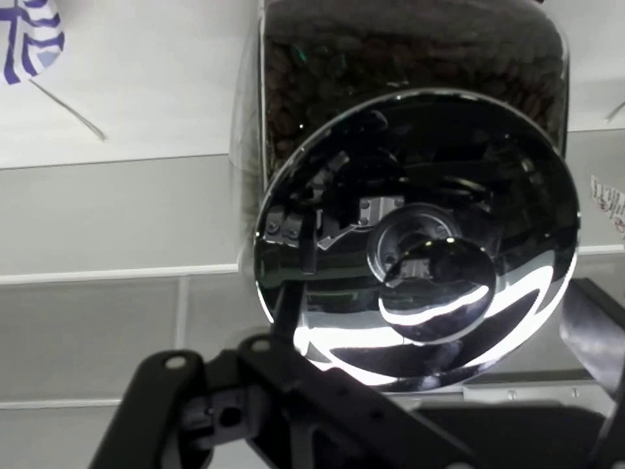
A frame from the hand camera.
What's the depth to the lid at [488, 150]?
From the viewpoint of this photo, the lid at [488, 150] is 170 mm away.
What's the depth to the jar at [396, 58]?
From the viewpoint of this photo, the jar at [396, 58] is 191 mm away.
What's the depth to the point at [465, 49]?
From the viewpoint of this photo, the point at [465, 49] is 190 mm away.
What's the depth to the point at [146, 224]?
From the viewpoint of this photo, the point at [146, 224] is 417 mm away.
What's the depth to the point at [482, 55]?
From the viewpoint of this photo, the point at [482, 55] is 191 mm away.
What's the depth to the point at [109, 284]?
From the viewpoint of this photo, the point at [109, 284] is 414 mm away.
